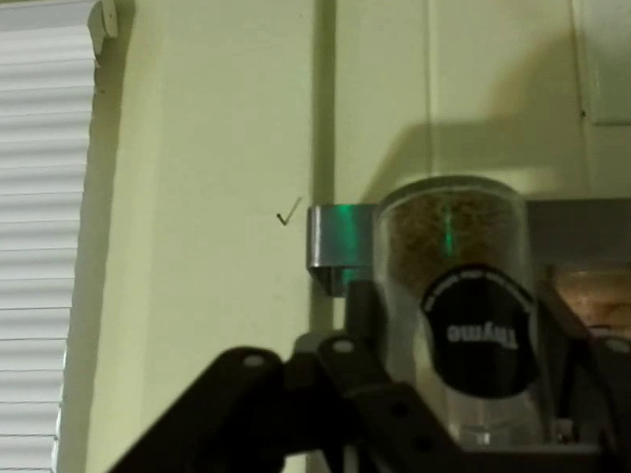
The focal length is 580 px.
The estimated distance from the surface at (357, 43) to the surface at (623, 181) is seventeen centimetres.
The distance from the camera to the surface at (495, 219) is fifteen centimetres.
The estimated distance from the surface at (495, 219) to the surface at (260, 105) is twenty centimetres.
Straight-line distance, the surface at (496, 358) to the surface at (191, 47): twenty-seven centimetres.
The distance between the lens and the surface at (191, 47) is thirty-three centimetres.
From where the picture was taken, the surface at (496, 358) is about thirteen centimetres away.
